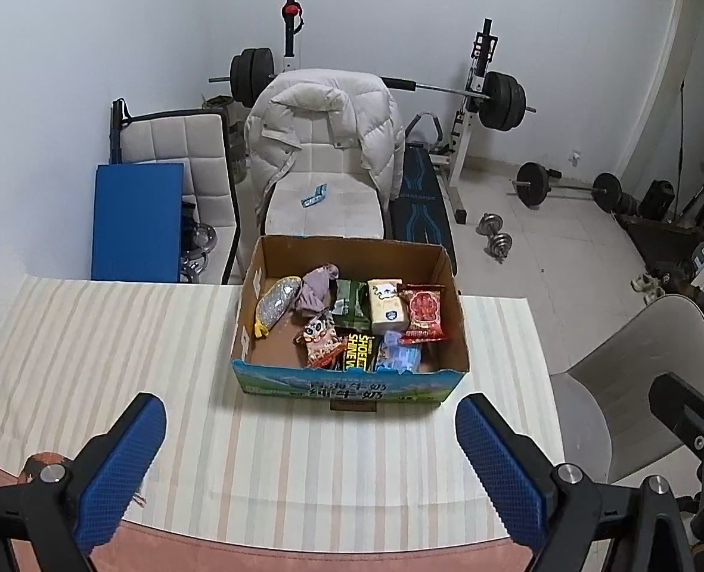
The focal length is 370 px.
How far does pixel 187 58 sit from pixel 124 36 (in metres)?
0.563

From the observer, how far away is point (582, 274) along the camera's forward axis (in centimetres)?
174.6

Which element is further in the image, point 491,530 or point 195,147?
point 195,147

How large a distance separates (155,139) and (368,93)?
731mm

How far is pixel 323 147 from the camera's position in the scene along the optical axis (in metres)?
1.304

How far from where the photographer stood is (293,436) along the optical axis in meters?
0.492

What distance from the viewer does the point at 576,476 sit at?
0.224 feet

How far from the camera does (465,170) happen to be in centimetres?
222.5

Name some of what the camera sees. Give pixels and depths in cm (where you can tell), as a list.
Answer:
- striped cream cloth (98, 362): 51.4 cm
- white tissue pack (387, 305): 59.1 cm
- red snack bag (425, 312): 56.3 cm
- white puffer jacket (323, 130): 125.6 cm
- grey chair (632, 367)
- silver glitter pouch (277, 302): 58.1 cm

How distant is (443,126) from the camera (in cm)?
196.7

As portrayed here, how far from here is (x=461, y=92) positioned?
1.572 m

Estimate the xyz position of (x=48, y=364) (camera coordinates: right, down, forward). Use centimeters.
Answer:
(-55.2, 14.8, 48.8)

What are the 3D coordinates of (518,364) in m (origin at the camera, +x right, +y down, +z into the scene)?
(0.302, 0.140, 0.600)

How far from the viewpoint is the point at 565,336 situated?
147.8cm

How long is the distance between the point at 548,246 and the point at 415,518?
1.837 meters

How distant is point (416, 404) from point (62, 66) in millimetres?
1090

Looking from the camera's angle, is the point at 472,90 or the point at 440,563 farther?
the point at 472,90
